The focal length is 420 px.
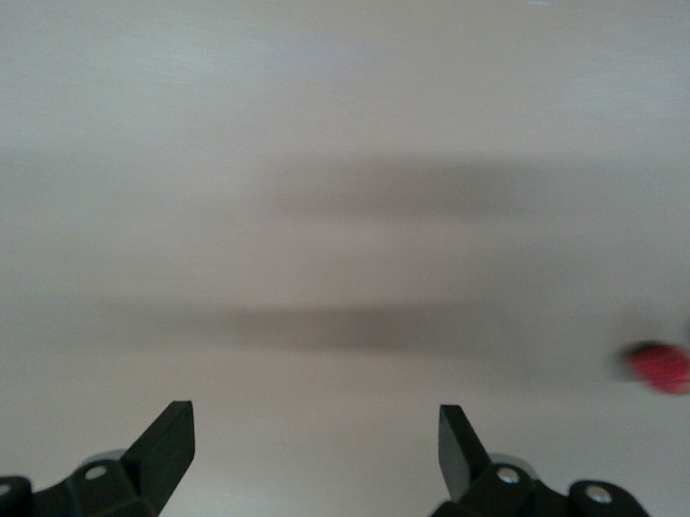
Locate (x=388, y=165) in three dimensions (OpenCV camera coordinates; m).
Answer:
(0.023, -0.052, 0.231)

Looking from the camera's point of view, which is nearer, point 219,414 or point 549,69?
point 549,69

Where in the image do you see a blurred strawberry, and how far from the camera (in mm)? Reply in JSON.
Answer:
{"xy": [660, 367], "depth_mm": 254}

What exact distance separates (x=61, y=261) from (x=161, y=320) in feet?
0.218

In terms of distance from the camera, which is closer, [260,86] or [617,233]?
[260,86]

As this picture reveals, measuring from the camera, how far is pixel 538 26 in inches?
8.30

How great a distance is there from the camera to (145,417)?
27.9 cm

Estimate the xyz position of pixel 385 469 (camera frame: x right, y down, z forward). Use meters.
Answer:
(0.027, 0.149, 0.295)

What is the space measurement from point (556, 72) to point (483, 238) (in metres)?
0.095

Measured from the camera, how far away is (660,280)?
0.256 meters

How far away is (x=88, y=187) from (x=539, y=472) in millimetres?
350

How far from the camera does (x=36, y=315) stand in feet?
0.838

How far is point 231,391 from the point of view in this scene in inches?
10.75

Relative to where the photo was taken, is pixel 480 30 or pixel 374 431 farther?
pixel 374 431

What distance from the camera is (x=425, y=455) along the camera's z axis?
0.292m

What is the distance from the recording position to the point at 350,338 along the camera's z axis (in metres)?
0.263

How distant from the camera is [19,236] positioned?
0.788 feet

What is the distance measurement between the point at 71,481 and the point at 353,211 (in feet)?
0.573
